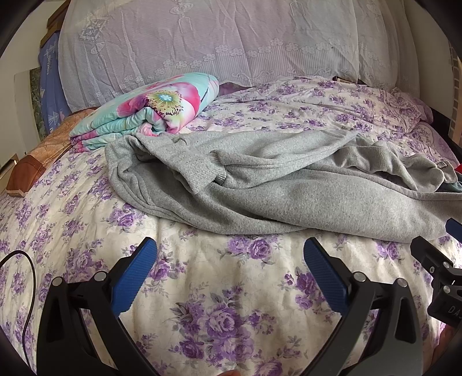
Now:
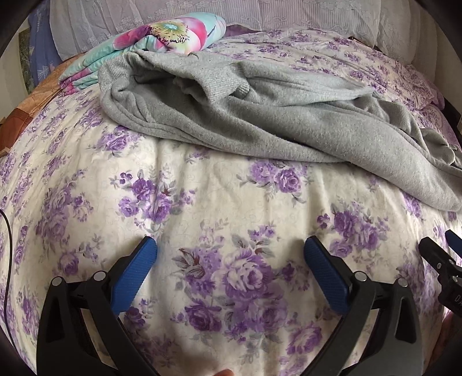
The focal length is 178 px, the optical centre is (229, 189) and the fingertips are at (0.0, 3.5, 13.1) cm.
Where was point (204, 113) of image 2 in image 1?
[193, 198]
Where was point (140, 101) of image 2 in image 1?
[142, 185]
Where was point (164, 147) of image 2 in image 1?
[163, 224]
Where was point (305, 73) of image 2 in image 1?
[284, 139]
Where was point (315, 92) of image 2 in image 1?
[286, 166]
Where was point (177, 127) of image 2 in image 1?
[171, 211]
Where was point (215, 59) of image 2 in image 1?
[203, 138]
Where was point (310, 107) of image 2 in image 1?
[284, 179]
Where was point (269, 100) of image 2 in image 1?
[244, 183]
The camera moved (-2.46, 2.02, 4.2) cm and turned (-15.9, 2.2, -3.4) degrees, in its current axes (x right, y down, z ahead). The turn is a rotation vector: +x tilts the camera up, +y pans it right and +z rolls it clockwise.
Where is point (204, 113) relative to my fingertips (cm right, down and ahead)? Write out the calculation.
In image 1: (193, 198)
Lens distortion: too large to triangulate
Depth ≈ 14.0 cm
Right of the camera ≈ -2.1 cm
Down from the camera ≈ -6.4 cm
From the fingertips = (right, down, depth) − fingertips = (-2.1, -6.4, 14.0) − (0.0, 3.5, 13.1) = (-2.1, -9.9, 0.9) cm
Between the fingers? no
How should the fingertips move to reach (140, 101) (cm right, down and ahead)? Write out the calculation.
In image 1: (142, 185)
Lens distortion: too large to triangulate
Depth ≈ 14.2 cm
Right of the camera ≈ -8.6 cm
Down from the camera ≈ -8.6 cm
From the fingertips = (right, down, depth) − fingertips = (-8.6, -8.6, 14.2) − (0.0, 3.5, 13.1) = (-8.6, -12.1, 1.1) cm
Between the fingers? no
